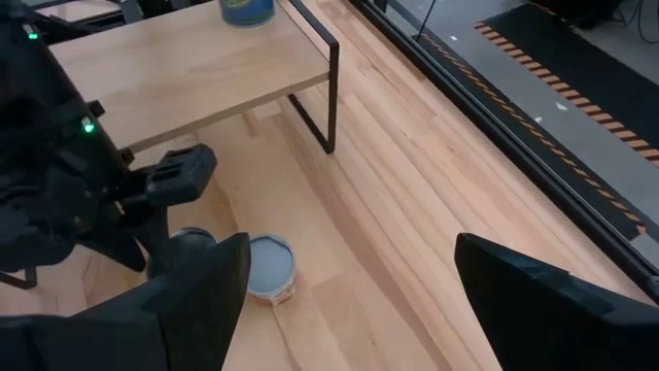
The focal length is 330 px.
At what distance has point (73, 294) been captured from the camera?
380 millimetres

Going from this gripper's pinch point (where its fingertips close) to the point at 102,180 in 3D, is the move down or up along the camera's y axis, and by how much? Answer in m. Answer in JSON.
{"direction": "up", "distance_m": 0.023}

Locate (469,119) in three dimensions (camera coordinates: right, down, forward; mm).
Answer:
(225, -108, 526)

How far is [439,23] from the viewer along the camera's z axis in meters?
2.13

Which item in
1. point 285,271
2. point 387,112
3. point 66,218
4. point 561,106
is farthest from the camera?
point 561,106

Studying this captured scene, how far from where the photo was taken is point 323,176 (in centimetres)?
46.7

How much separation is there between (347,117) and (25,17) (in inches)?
15.38

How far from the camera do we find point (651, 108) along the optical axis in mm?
1714

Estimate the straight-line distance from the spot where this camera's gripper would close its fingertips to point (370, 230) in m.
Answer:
0.32

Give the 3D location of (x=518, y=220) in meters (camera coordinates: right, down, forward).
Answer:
(0.250, 0.042, 0.433)

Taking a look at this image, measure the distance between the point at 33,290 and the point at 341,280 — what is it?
0.35 meters

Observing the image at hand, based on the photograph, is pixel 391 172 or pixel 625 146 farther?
pixel 625 146

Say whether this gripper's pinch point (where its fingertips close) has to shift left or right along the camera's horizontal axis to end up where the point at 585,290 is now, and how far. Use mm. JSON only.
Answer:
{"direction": "right", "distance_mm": 42}

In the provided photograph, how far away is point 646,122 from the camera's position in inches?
65.64

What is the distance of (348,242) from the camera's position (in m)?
0.41

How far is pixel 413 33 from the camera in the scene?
207.5cm

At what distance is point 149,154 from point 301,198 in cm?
23.5

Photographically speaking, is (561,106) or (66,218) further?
(561,106)

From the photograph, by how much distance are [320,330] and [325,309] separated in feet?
0.07

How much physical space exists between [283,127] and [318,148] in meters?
0.07

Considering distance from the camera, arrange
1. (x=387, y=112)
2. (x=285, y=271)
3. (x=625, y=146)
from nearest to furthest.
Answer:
1. (x=285, y=271)
2. (x=387, y=112)
3. (x=625, y=146)

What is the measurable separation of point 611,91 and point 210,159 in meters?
2.28

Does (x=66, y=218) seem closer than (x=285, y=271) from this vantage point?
Yes

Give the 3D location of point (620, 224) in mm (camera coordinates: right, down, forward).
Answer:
(1214, 150, 1368)

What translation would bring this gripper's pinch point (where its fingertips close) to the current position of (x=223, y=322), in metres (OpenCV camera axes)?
(-0.037, 0.016, -0.024)

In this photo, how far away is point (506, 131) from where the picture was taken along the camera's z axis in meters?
0.49

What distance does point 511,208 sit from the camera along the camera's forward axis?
1.450ft
